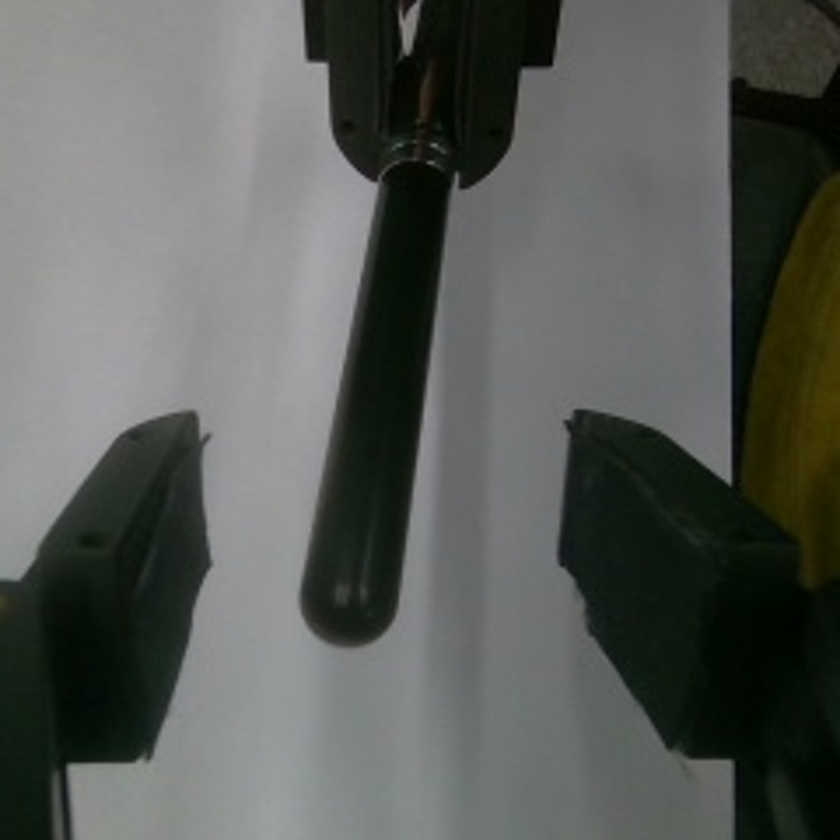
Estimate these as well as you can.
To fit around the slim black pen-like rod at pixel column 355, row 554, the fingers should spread 1.0 cm.
